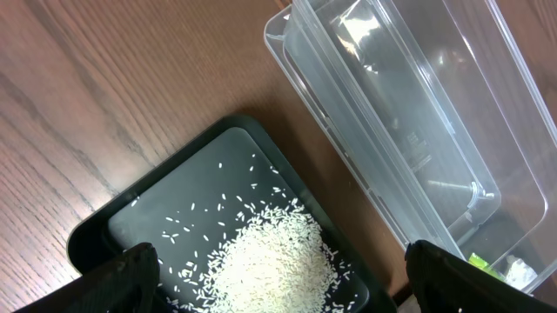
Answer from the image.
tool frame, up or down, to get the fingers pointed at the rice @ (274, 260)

Down

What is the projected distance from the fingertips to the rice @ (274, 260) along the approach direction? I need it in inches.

5.7 in

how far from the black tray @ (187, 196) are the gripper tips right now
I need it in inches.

7.8 in

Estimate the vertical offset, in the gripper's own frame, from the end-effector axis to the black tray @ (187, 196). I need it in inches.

Down by 3.2 in

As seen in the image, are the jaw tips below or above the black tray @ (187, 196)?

Below

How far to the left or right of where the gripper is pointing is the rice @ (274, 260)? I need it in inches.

Left by 0.2 in

